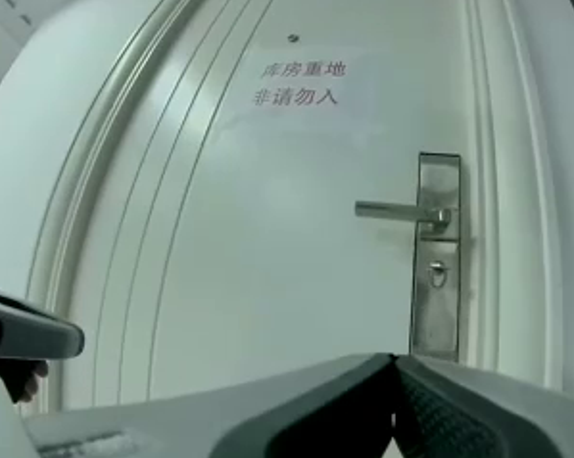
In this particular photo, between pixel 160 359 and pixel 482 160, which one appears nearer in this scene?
pixel 482 160

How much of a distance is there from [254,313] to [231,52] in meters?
0.603

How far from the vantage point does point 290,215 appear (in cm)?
48.8

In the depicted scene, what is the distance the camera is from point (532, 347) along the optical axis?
259 mm

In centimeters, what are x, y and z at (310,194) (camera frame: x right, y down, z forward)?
(3.7, -5.7, 48.5)

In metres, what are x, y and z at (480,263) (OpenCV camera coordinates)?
(0.258, 0.053, 0.332)

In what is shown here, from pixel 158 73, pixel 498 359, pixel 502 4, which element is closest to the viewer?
pixel 498 359

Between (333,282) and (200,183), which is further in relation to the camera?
(200,183)

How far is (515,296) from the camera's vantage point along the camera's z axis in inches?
11.36

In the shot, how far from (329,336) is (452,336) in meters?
0.176

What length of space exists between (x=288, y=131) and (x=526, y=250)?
0.451m

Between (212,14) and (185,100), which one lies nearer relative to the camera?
(185,100)

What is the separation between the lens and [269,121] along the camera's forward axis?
56.0cm

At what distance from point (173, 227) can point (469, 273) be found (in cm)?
52.1

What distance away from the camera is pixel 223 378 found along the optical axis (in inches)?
18.17

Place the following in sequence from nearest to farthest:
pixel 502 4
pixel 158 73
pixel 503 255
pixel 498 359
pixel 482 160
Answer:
1. pixel 498 359
2. pixel 503 255
3. pixel 482 160
4. pixel 502 4
5. pixel 158 73

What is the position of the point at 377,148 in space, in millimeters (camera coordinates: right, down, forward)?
(148, -138, 463)

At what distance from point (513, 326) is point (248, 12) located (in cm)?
94.3

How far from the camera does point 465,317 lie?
337 mm

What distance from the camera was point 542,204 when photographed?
0.289 meters

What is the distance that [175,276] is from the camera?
54.2 cm

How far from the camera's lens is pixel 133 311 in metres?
0.562

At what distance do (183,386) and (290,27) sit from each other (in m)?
0.782
